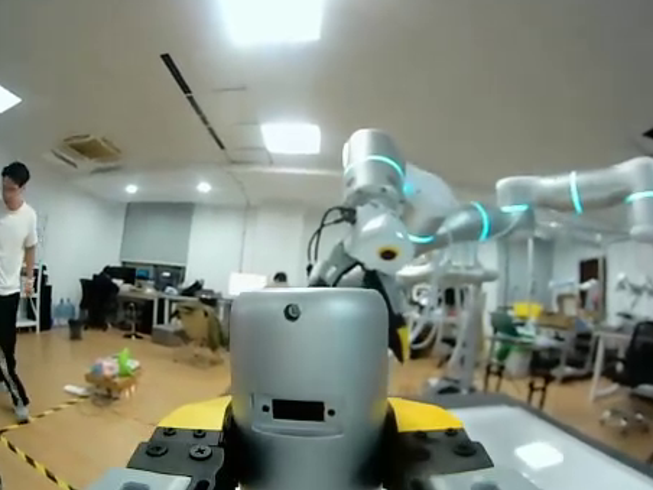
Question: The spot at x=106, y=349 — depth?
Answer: 300.2 centimeters

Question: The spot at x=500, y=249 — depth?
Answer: 431.4 centimeters

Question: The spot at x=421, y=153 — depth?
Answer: 331.3 centimeters

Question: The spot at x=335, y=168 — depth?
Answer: 394.9 centimeters

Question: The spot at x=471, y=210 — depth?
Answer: 62.1 centimeters

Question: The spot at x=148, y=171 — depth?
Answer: 383.2 centimeters

